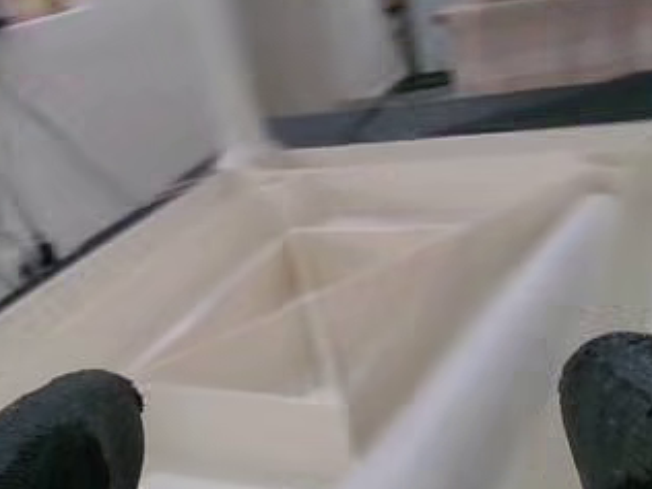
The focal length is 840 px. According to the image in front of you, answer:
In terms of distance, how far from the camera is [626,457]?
3.28 inches

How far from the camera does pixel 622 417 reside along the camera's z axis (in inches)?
3.35

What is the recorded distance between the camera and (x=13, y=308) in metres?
0.432

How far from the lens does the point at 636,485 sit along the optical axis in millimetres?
81

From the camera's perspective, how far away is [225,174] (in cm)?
64.8

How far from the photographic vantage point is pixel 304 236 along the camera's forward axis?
0.481 meters

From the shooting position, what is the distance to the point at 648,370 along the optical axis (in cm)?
8.7

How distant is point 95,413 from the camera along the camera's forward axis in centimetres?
8.7

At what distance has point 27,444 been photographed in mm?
75
